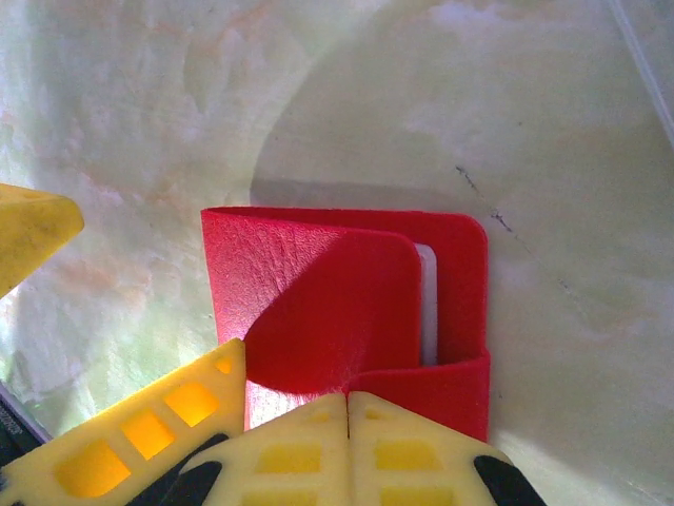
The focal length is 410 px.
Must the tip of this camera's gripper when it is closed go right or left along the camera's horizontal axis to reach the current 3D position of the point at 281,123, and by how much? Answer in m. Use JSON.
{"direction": "left", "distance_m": 0.018}

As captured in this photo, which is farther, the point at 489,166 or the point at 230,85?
the point at 230,85

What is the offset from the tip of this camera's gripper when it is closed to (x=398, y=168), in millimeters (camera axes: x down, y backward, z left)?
(-57, -4, -12)

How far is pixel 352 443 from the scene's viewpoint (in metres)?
0.069

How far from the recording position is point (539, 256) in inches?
3.28

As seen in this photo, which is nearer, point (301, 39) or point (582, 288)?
point (582, 288)

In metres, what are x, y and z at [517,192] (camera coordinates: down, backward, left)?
(-0.012, -0.083, -0.036)

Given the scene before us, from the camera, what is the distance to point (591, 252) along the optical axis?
3.07 inches

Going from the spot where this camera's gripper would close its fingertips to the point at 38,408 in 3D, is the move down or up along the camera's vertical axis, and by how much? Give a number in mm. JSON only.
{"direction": "down", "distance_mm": 73}

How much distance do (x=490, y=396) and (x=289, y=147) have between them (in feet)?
0.269

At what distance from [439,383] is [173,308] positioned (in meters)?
0.116

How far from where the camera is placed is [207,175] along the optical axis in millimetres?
135

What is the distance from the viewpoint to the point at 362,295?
0.093 m

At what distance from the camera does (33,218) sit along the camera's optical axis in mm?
149

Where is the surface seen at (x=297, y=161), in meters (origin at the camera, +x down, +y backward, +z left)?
(-0.025, -0.113, 0.012)

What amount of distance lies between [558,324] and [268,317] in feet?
0.231

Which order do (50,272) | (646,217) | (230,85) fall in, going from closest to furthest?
(646,217) → (230,85) → (50,272)

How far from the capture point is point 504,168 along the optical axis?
0.084 metres

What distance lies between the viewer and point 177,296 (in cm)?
15.9

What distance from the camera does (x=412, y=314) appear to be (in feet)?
0.286

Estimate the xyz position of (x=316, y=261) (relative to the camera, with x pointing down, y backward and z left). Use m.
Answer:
(0.002, -0.097, 0.006)

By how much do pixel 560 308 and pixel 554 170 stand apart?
0.028 m

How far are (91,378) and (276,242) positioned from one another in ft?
0.609

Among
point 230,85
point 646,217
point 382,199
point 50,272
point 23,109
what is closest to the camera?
point 646,217

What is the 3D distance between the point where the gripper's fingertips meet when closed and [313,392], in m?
0.016

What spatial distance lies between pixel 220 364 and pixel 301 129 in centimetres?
6.6

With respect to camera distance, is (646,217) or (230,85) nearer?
(646,217)
